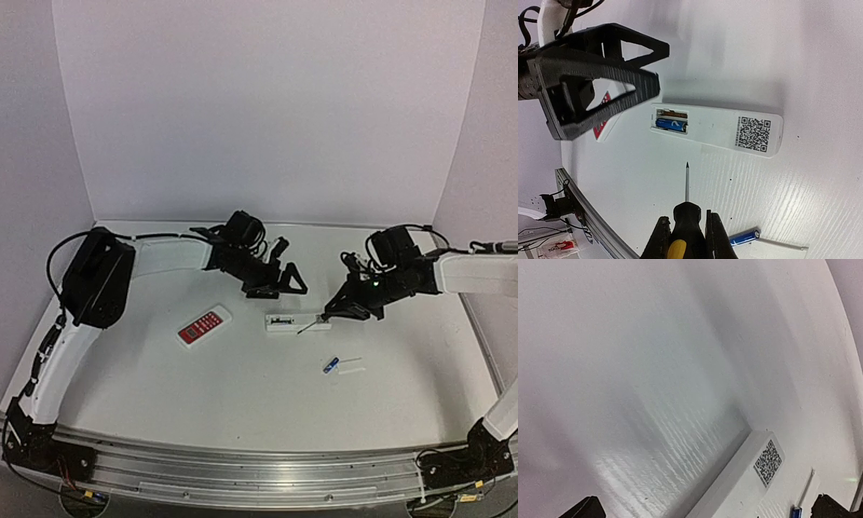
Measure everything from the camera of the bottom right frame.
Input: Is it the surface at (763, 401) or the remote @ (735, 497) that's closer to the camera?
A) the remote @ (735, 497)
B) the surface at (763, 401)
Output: A)
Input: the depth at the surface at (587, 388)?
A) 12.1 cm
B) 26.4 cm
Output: A)
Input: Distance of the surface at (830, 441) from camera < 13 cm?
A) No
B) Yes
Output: A)
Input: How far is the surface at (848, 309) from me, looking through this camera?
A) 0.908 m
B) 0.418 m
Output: B)
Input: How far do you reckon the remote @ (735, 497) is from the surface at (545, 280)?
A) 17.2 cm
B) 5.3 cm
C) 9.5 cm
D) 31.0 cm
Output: A)
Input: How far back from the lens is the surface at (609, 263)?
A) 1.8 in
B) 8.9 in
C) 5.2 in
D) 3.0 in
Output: C)
